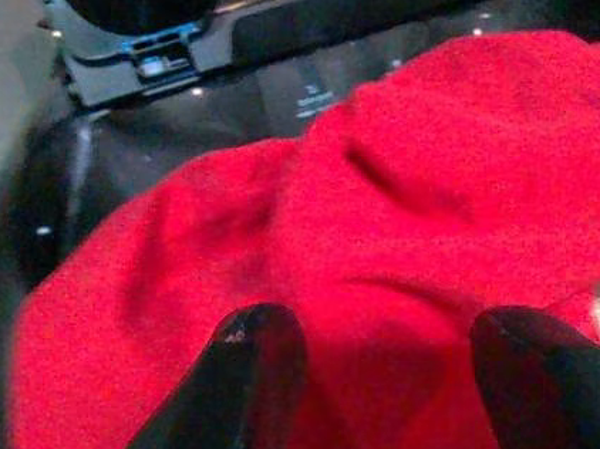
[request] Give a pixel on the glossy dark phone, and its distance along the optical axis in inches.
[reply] Not in frame.
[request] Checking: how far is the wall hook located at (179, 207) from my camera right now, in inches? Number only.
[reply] Wall hook not found.
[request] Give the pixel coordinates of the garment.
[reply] (452, 213)
